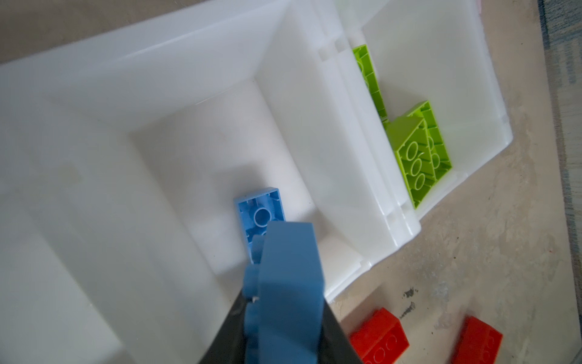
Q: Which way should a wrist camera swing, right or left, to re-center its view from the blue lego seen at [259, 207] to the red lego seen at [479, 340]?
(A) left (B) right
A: (B)
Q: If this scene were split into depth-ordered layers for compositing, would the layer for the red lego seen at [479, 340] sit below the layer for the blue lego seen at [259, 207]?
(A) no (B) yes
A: (B)
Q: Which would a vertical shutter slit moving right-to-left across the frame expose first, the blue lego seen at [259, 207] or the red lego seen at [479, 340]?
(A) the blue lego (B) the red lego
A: (B)
